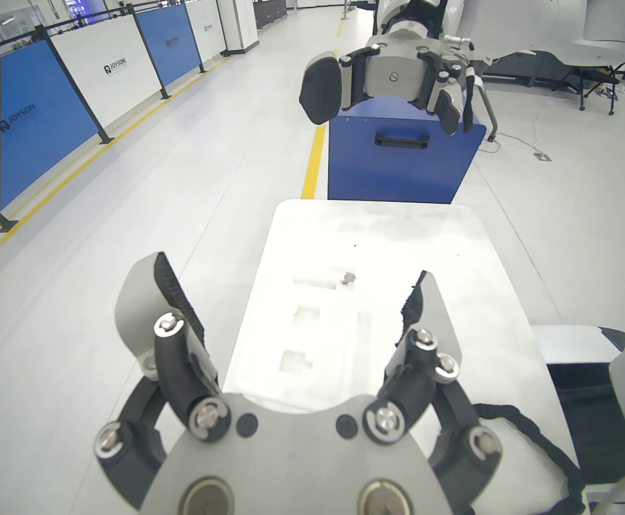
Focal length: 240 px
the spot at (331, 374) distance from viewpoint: 39.4 cm
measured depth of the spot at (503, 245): 132.9 cm
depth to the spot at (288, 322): 46.3 cm
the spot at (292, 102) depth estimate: 288.9 cm
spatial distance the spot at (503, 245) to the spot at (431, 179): 104.1 cm
